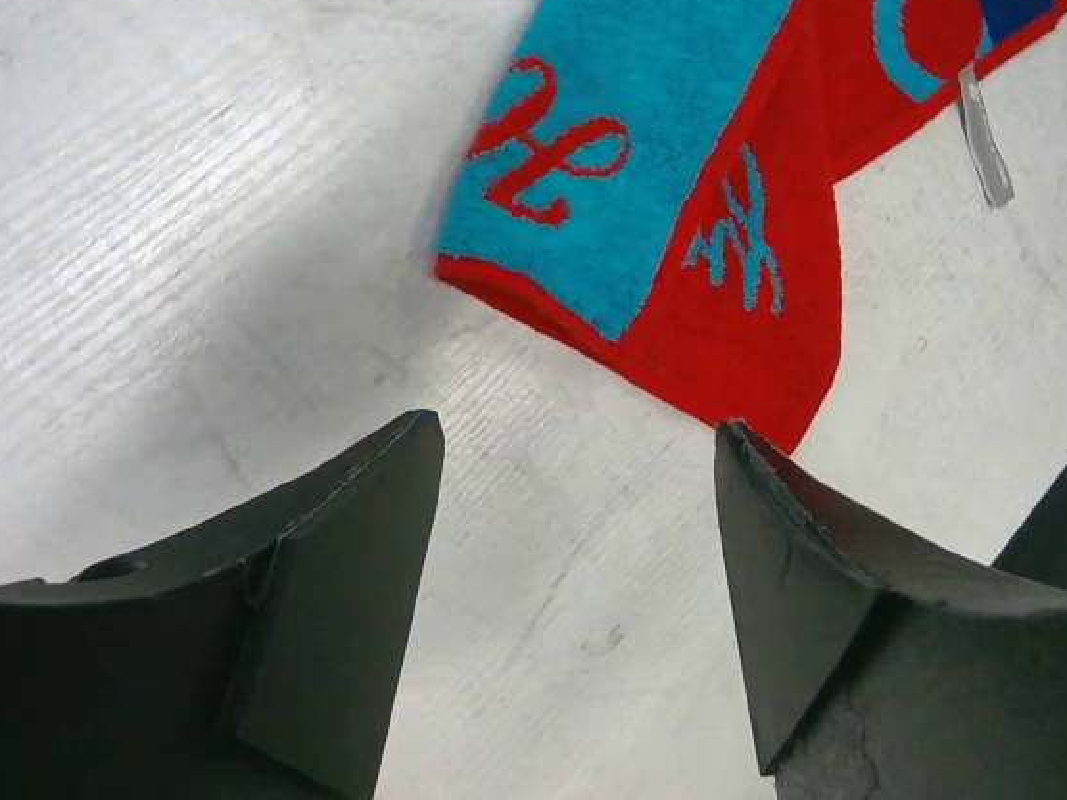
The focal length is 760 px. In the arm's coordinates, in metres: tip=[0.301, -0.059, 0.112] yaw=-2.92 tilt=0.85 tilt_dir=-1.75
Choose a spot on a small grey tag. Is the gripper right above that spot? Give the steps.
Small grey tag: at (995, 177)
Going straight down, the gripper lands at: (463, 364)
Offset right in the picture: about 0.232 m
Offset up in the picture: about 0.070 m
Picture right, in the arm's axes = (cos(yaw), sin(yaw)) = (cos(-2.92), sin(-2.92)) = (-0.976, -0.220)
Picture up, in the arm's axes = (-sin(yaw), cos(yaw)) = (0.220, -0.976)
Move = offset right * picture right + offset up * picture up = 0.232 * (-0.976, -0.220) + 0.070 * (0.220, -0.976) = (-0.211, -0.119) m
New position = tip + move = (0.301, -0.059) + (-0.211, -0.119) = (0.090, -0.178) m
Distance to move = sqrt((-0.211)^2 + (-0.119)^2) = 0.242 m
Lined up (within 0.02 m)? 0.242 >= 0.02, so no
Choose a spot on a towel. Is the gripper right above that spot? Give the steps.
Towel: at (734, 43)
Going straight down, the gripper lands at: (463, 364)
Offset right in the picture: about 0.090 m
Offset up in the picture: about 0.107 m
Picture right, in the arm's axes = (cos(yaw), sin(yaw)) = (cos(-2.92), sin(-2.92)) = (-0.976, -0.220)
Picture up, in the arm's axes = (-sin(yaw), cos(yaw)) = (0.220, -0.976)
Move = offset right * picture right + offset up * picture up = 0.090 * (-0.976, -0.220) + 0.107 * (0.220, -0.976) = (-0.064, -0.124) m
New position = tip + move = (0.301, -0.059) + (-0.064, -0.124) = (0.237, -0.183) m
Distance to move = sqrt((-0.064)^2 + (-0.124)^2) = 0.140 m
Lined up (within 0.02 m)? 0.140 >= 0.02, so no
